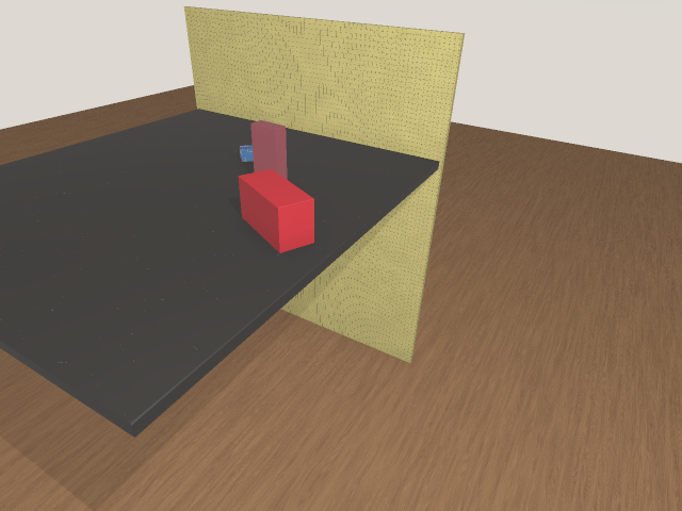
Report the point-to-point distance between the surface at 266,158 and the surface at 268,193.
29.8 centimetres
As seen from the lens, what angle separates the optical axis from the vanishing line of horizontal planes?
32°
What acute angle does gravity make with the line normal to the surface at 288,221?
90°
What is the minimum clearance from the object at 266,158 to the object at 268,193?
13.1 centimetres
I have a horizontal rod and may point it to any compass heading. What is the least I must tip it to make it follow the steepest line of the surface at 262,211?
90°
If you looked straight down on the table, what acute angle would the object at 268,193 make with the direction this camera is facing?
36°
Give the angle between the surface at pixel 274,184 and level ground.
0°
